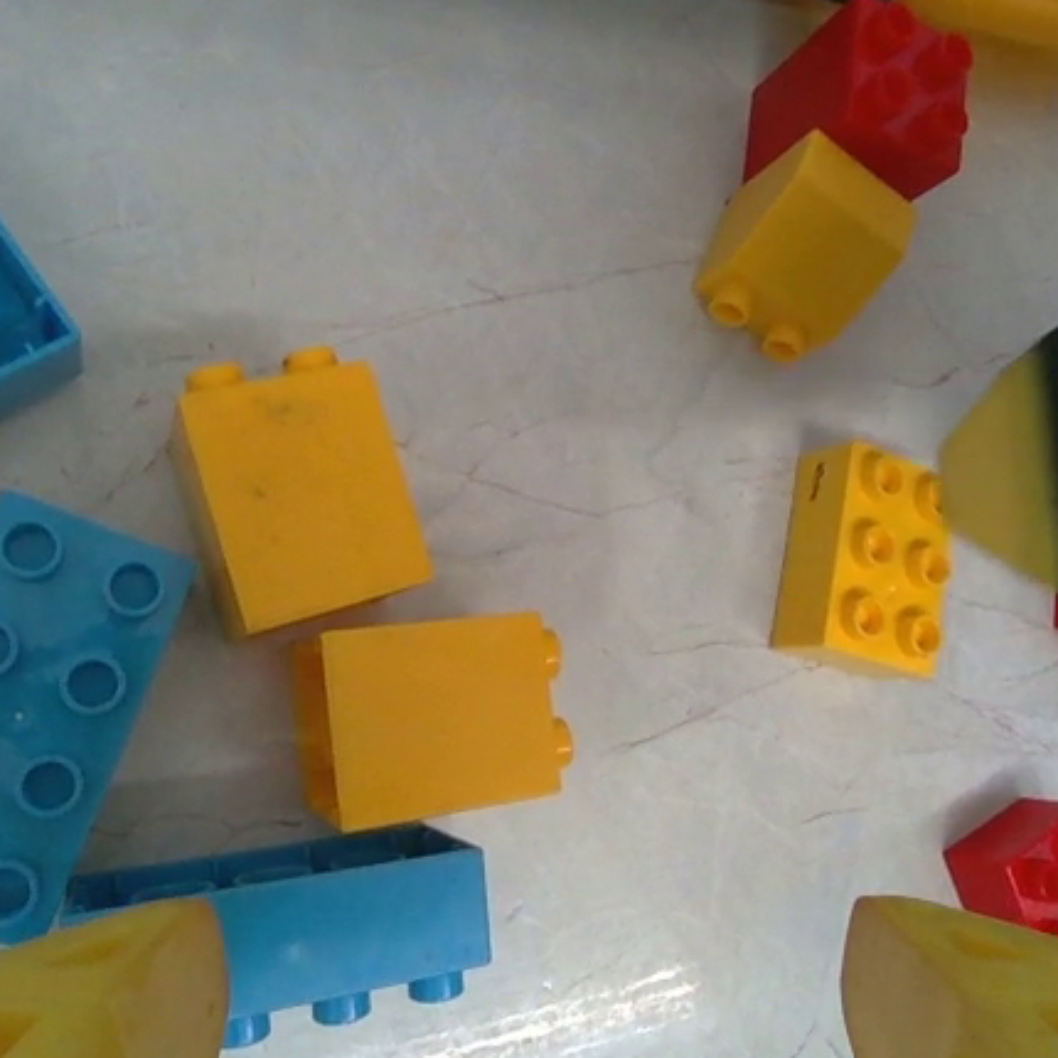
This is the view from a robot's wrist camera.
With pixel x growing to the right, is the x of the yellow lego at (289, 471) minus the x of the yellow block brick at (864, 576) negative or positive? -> negative
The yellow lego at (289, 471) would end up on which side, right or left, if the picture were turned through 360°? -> left
